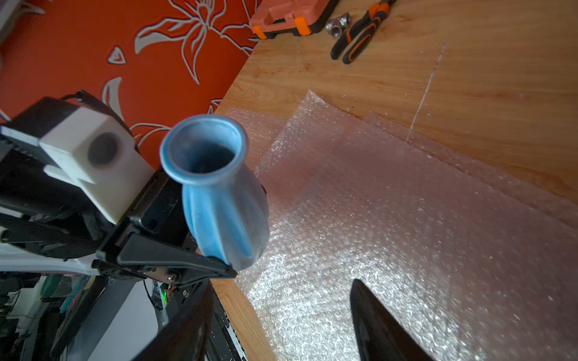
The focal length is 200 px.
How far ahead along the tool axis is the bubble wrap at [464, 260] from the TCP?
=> Approx. 8 cm.
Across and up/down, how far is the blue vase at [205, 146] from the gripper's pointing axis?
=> 4 cm to the left, 5 cm up.
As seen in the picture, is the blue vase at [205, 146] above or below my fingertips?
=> Above.
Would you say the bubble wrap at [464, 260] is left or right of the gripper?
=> Right.
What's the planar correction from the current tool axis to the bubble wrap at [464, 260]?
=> 18 cm to the right, 7 cm down.
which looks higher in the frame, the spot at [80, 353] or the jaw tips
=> The jaw tips.
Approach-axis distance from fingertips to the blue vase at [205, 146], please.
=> Approx. 4 cm.
